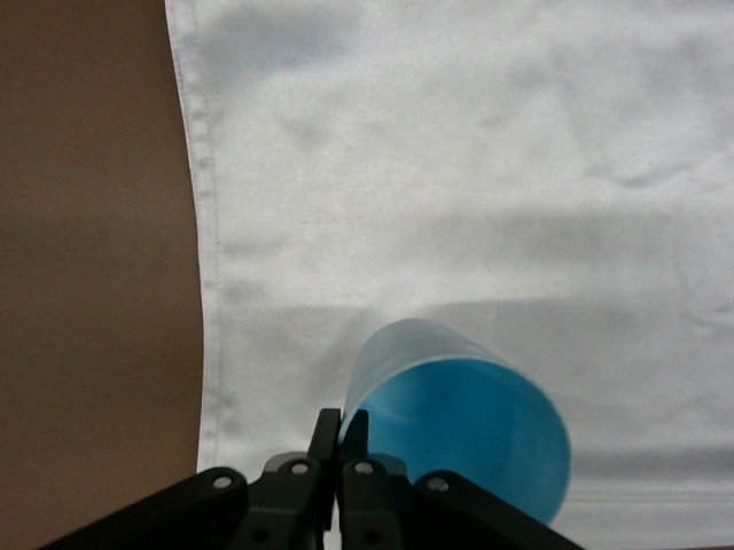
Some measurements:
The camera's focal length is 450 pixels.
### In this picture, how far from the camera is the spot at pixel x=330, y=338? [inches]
~10.4 inches

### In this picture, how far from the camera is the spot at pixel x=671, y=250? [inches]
~10.3 inches

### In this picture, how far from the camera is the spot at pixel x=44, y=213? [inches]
~10.1 inches

